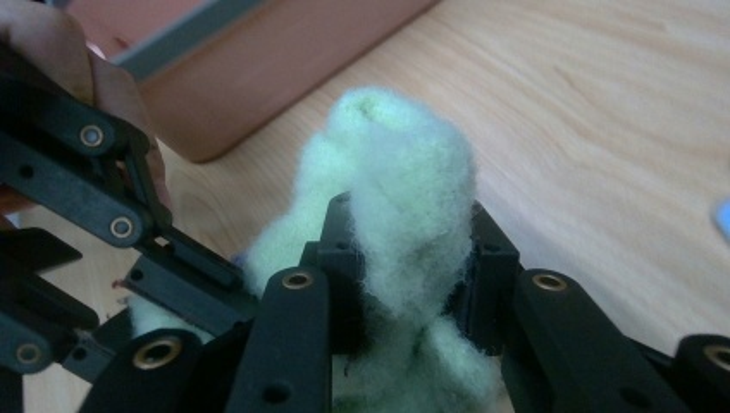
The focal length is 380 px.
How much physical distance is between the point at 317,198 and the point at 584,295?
5.8 cm

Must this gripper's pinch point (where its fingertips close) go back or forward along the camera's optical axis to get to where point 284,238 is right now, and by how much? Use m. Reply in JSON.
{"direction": "back", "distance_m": 0.021}

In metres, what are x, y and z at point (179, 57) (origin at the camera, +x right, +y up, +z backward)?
(-0.099, 0.080, -0.200)

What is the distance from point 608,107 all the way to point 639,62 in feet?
0.123

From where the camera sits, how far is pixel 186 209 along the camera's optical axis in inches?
9.65

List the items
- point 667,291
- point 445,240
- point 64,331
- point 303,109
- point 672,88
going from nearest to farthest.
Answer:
point 445,240
point 64,331
point 667,291
point 672,88
point 303,109

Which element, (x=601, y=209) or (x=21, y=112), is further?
(x=601, y=209)

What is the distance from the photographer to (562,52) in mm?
225

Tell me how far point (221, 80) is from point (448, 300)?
20.1cm

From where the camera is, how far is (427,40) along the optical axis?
266 millimetres

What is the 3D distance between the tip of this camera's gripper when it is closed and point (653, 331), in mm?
111

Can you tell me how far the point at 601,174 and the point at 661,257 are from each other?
0.045m

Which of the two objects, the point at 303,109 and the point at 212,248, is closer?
the point at 212,248

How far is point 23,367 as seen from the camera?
0.090 metres

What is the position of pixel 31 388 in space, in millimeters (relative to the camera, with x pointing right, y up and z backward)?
(-183, -100, -205)

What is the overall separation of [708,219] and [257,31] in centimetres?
24.0

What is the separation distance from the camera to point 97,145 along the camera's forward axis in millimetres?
85

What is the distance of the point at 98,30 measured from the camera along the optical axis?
311 mm

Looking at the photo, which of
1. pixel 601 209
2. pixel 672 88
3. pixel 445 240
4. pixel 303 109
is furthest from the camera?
pixel 303 109

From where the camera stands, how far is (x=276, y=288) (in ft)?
0.220

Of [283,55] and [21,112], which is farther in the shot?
[283,55]

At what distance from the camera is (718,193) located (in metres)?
0.159

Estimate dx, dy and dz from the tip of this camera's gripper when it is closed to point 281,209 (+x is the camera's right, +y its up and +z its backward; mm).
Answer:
(-58, 5, -110)

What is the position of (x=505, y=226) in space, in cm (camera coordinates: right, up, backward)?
(6.7, -1.0, -17.8)

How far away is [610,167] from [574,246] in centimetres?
4.7

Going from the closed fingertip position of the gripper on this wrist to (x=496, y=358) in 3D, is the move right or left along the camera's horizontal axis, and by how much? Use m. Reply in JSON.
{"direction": "right", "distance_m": 0.019}

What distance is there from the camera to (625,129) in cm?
18.6
